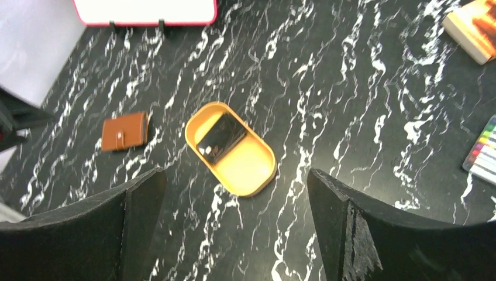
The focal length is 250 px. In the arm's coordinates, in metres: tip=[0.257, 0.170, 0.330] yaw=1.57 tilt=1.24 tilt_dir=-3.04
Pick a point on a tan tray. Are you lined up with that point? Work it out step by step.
Tan tray: at (243, 171)
Spot straight below the gripper: (292, 213)
Gap right in the picture: about -0.083 m
Gap up in the picture: about 0.078 m
Picture right, in the arm's axes = (cos(yaw), sin(yaw)) = (cos(1.57), sin(1.57)) = (0.001, 1.000)
Picture up, in the arm's axes = (-sin(yaw), cos(yaw)) = (-1.000, 0.001)
Move = gap right * picture right + gap up * picture up = -0.083 * (0.001, 1.000) + 0.078 * (-1.000, 0.001) = (-0.078, -0.083) m
Goal = tip + move = (0.257, 0.170) + (-0.078, -0.083) = (0.179, 0.087) m
Distance to move = sqrt((-0.078)^2 + (-0.083)^2) = 0.114 m
Lined up (within 0.02 m)? 0.114 >= 0.02, so no
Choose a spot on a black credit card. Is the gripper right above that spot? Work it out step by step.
Black credit card: at (226, 133)
Spot straight below the gripper: (292, 213)
Gap right in the picture: about -0.110 m
Gap up in the picture: about 0.148 m
Picture right, in the arm's axes = (cos(yaw), sin(yaw)) = (cos(1.57), sin(1.57)) = (0.001, 1.000)
Picture up, in the arm's axes = (-sin(yaw), cos(yaw)) = (-1.000, 0.001)
Move = gap right * picture right + gap up * picture up = -0.110 * (0.001, 1.000) + 0.148 * (-1.000, 0.001) = (-0.148, -0.110) m
Goal = tip + move = (0.257, 0.170) + (-0.148, -0.110) = (0.109, 0.060) m
Distance to move = sqrt((-0.148)^2 + (-0.110)^2) = 0.184 m
Lined up (within 0.02 m)? 0.184 >= 0.02, so no
